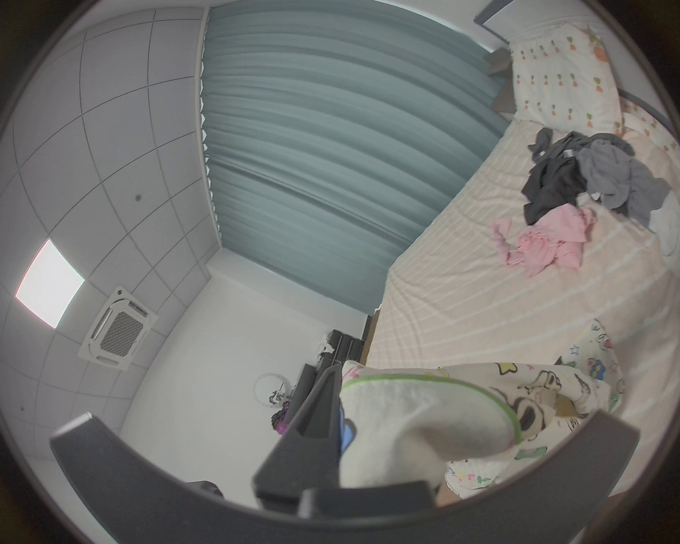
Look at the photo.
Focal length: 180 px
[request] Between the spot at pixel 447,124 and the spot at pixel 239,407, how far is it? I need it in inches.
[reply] 152 inches
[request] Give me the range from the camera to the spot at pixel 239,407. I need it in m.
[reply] 2.07 metres
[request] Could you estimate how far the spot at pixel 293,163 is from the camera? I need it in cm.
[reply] 150 centimetres
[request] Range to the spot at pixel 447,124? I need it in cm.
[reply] 93 centimetres
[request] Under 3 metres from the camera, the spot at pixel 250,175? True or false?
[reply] true
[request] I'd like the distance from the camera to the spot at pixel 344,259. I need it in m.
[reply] 2.21 metres
